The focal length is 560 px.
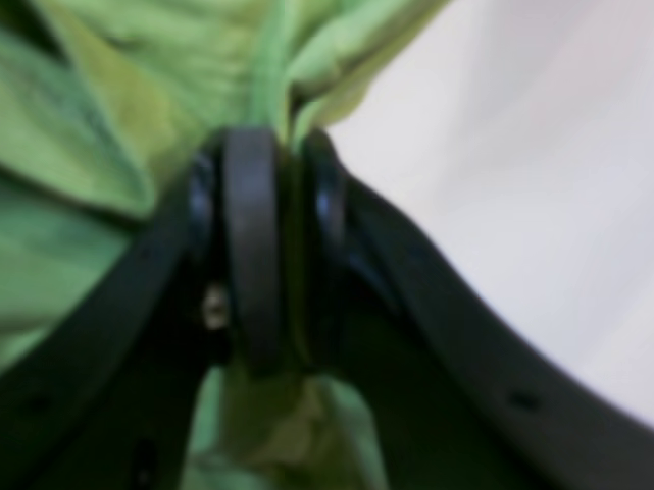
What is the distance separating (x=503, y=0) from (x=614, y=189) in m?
0.06

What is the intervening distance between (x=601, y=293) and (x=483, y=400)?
0.11 meters

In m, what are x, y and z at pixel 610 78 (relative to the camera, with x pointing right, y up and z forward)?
(0.071, 0.042, 0.143)

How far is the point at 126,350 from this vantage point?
64mm

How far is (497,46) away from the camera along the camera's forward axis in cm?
13.5

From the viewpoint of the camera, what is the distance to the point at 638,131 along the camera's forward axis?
0.15 m

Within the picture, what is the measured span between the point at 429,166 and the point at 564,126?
0.04 meters

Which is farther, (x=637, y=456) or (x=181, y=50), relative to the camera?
(x=181, y=50)

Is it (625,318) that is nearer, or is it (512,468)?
(512,468)

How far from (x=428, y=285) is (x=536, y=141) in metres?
0.08

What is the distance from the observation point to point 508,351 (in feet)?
0.22

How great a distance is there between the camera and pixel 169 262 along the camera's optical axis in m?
0.08

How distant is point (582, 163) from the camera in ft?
0.48

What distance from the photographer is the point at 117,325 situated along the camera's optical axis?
0.07 m

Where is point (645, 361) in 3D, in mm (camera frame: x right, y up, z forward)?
(89, -32, 166)

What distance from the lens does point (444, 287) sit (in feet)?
0.25

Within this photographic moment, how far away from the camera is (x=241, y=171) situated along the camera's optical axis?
9.3cm

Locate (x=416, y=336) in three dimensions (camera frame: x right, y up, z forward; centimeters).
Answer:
(1.1, -1.1, 7.0)

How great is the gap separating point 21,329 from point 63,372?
0.07 meters

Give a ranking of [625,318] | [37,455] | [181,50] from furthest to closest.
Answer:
[625,318], [181,50], [37,455]

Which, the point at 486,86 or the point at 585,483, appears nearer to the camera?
the point at 585,483

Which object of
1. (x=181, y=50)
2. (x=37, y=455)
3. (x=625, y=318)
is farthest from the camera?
(x=625, y=318)
